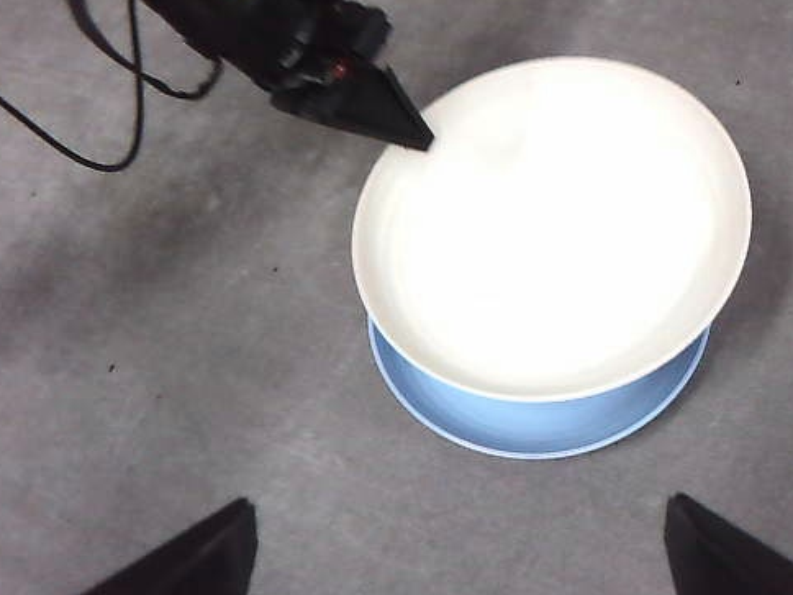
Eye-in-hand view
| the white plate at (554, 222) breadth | 20.5 cm |
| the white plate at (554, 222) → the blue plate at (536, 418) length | 11.2 cm |
